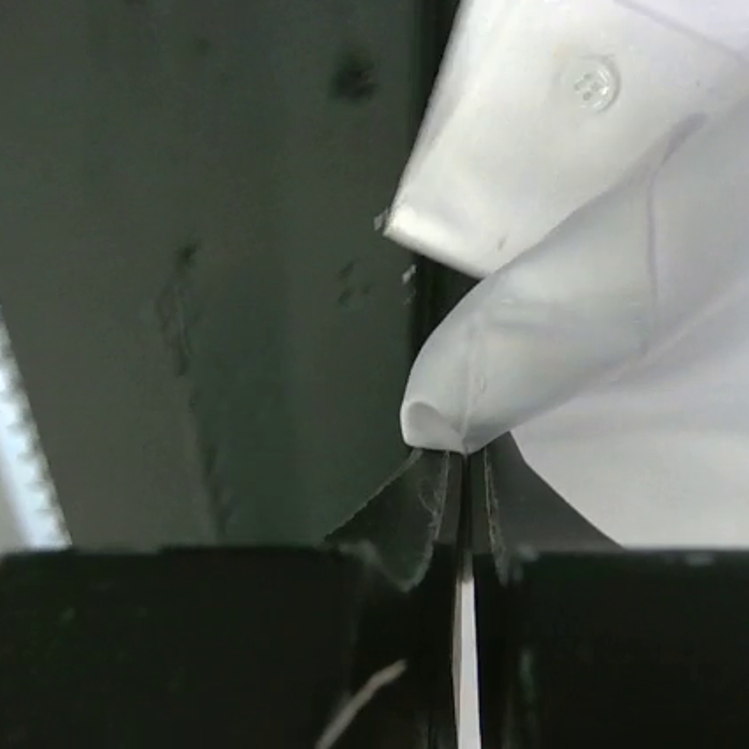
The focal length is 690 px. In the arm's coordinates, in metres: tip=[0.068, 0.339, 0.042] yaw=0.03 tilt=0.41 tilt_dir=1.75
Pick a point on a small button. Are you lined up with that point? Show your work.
Small button: at (589, 80)
Going straight down, the gripper lands at: (477, 357)
Gap right in the image ≈ 0.024 m
Gap up in the image ≈ 0.067 m
Image right, in the arm's axes = (cos(yaw), sin(yaw)) = (cos(0.03), sin(0.03)) = (1.000, 0.030)
Image up, in the arm's axes = (-sin(yaw), cos(yaw)) = (-0.030, 1.000)
Move = gap right × image right + gap up × image up = 0.024 × (1.000, 0.030) + 0.067 × (-0.030, 1.000) = (0.022, 0.068) m
New position = tip + move = (0.068, 0.339) + (0.022, 0.068) = (0.090, 0.407) m
Distance to move = √(0.022² + 0.068²) = 0.071 m
Lined up (within 0.02 m)? 0.071 ≥ 0.02, so no
